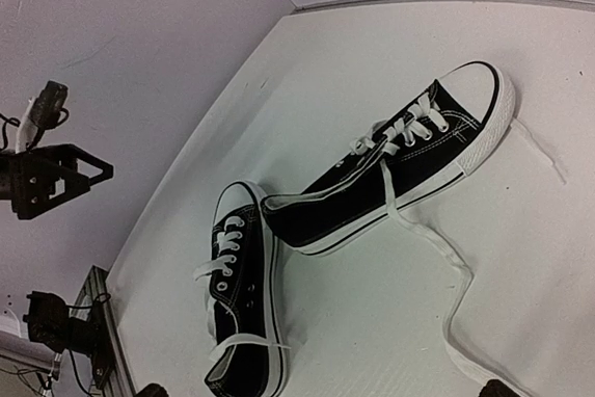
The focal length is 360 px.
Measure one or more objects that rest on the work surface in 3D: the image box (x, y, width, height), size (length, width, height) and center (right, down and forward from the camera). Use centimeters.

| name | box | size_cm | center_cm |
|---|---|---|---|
| black canvas sneaker | [262, 61, 253, 194] | [24.0, 7.5, 6.0] | [8.1, -3.2, 29.6] |

